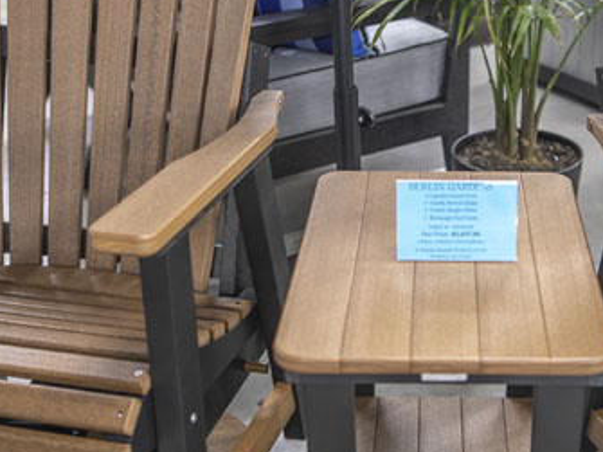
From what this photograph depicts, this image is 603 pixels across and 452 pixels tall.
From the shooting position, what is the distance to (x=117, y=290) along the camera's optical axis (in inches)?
62.3

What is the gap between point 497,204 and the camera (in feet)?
4.30

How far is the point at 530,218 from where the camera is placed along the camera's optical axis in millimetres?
1416

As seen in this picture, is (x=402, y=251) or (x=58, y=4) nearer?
(x=402, y=251)

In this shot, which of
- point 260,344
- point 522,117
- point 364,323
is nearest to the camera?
point 364,323

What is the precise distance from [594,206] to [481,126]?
0.70 metres

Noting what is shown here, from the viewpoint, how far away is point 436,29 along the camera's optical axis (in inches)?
99.7

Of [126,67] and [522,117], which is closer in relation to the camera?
[126,67]

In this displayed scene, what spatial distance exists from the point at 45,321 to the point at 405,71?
1342 millimetres

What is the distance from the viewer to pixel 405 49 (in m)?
2.47

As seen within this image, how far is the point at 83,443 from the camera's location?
4.02 feet

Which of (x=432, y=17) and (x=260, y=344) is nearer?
(x=260, y=344)

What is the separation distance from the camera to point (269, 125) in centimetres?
149

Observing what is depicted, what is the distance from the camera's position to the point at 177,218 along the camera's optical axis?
1.14m

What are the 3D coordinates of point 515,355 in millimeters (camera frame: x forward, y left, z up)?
(1060, -235, -141)

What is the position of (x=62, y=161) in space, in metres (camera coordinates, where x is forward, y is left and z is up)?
(1.73, 0.39, 0.11)

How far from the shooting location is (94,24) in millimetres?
1744

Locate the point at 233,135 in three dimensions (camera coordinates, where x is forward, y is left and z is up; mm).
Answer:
(1443, 93, 130)

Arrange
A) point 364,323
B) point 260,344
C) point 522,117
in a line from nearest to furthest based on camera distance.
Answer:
point 364,323, point 260,344, point 522,117

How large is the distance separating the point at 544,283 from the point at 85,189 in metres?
0.86

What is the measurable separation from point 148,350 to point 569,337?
1.69 feet

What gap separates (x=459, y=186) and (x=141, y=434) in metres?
0.51

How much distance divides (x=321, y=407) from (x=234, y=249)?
1.75 ft
